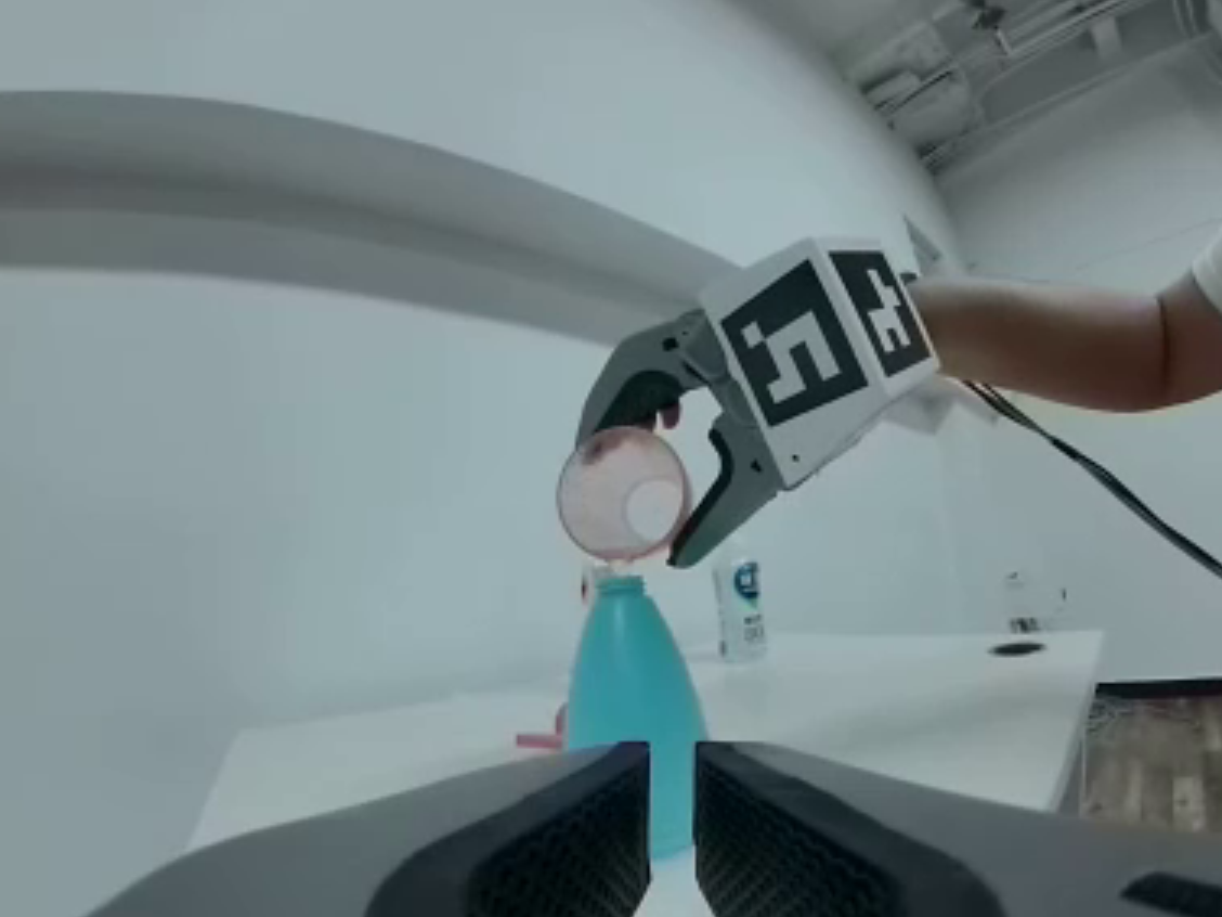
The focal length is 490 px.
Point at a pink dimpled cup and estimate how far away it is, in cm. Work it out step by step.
Pixel: (625, 482)
Opposite edges: (557, 494), (687, 494)
Size in pixels = 687 - 557 = 130 px
Actual size ≈ 7.5 cm
Distance = focal length × actual size / size in pixels = 490 × 7.5 / 130 = 28.3 cm
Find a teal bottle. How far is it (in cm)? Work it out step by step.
Pixel: (632, 691)
Opposite edges: (567, 717), (700, 717)
Size in pixels = 700 - 567 = 133 px
Actual size ≈ 6.7 cm
Distance = focal length × actual size / size in pixels = 490 × 6.7 / 133 = 24.7 cm
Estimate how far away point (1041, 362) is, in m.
0.274
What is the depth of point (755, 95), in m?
1.224
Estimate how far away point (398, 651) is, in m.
0.589
